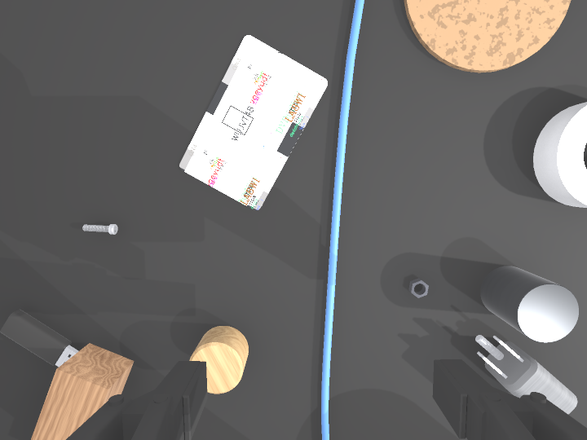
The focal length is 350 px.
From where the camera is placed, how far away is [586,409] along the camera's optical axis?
0.730ft

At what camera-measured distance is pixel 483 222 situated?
210mm

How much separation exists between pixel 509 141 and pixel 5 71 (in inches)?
11.57

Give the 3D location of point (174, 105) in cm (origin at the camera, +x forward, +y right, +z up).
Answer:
(20.4, -6.9, 6.6)

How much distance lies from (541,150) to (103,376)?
27.9cm

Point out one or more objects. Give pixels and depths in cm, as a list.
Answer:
- cylinder [222, 358]: 19.5 cm
- plug [524, 374]: 18.8 cm
- bolt [100, 228]: 20.8 cm
- nut [421, 292]: 21.3 cm
- card [253, 123]: 20.4 cm
- block [81, 391]: 19.3 cm

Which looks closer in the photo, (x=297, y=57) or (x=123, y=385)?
(x=297, y=57)

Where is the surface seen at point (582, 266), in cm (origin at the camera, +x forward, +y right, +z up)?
(21.2, 17.4, -2.8)

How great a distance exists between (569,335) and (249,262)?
201 mm

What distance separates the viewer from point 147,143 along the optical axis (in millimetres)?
207

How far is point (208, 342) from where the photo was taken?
196 mm

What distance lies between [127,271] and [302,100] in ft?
0.484

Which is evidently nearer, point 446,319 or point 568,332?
point 568,332

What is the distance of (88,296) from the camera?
21.8 cm

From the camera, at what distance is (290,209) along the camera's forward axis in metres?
0.210

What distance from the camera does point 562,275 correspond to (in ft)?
0.697

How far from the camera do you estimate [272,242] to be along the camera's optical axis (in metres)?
0.213
